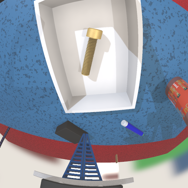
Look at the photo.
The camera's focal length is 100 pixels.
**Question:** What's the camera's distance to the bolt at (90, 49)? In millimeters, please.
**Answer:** 148 mm

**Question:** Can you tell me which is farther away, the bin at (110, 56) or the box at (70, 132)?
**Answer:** the box

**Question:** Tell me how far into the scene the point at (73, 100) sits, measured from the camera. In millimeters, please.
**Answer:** 215 mm

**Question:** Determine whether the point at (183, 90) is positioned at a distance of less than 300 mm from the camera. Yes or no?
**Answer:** yes

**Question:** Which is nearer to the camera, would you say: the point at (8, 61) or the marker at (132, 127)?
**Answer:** the point at (8, 61)

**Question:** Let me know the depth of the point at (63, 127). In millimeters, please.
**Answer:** 280 mm

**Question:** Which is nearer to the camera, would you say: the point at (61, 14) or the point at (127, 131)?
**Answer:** the point at (61, 14)

